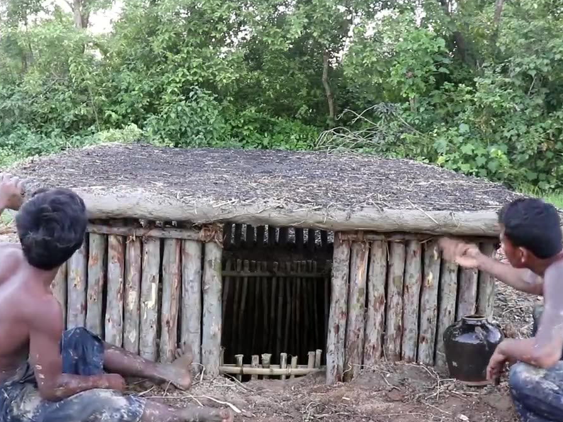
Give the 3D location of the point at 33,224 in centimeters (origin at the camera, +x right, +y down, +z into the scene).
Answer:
(-107, 6, 283)

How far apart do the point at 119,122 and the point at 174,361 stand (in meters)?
10.0

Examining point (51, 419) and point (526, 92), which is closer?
point (51, 419)

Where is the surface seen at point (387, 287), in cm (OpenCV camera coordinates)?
(64, 47, 402)

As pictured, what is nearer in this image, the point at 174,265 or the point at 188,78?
the point at 174,265

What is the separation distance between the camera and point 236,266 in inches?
224

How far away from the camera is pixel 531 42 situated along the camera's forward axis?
36.0 ft

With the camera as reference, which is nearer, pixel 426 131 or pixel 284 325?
pixel 284 325

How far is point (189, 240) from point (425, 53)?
9.07 meters

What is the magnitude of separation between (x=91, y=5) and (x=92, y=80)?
2.05 meters

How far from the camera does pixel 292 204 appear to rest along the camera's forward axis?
147 inches

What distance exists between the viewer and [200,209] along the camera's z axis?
11.9 feet

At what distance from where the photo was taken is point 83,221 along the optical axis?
292 cm

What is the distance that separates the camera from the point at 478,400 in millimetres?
3808

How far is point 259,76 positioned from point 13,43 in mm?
5862

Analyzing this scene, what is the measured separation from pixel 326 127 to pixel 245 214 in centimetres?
1059

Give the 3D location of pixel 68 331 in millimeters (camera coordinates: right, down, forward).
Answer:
(-1157, 652, 3548)

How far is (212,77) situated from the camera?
1294cm

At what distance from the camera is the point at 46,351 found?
2883 mm

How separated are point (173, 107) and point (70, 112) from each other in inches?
95.6

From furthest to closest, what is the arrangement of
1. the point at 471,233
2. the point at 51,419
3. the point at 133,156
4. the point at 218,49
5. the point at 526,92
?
the point at 218,49
the point at 526,92
the point at 133,156
the point at 471,233
the point at 51,419

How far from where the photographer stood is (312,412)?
3.66m

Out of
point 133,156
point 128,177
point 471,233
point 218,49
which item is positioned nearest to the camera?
point 471,233
